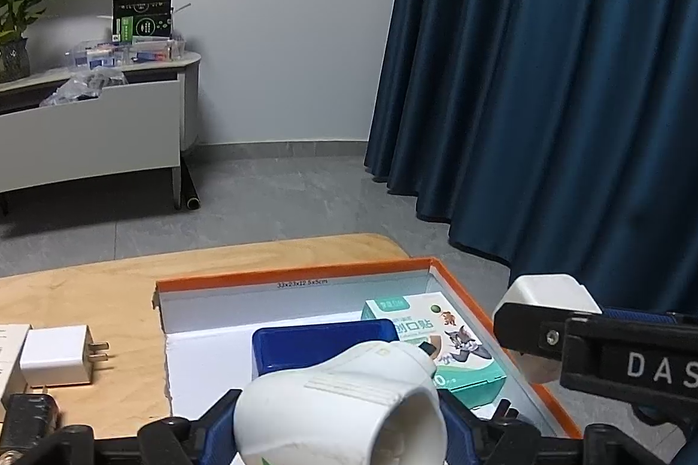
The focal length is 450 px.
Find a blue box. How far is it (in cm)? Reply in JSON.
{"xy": [276, 346], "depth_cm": 25.1}
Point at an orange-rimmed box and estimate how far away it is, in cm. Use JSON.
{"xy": [210, 316], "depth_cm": 32.7}
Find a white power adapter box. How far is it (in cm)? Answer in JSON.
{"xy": [57, 354], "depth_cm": 26.2}
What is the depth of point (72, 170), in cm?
95.5
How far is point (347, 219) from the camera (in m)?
1.349
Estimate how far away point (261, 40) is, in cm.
135.5
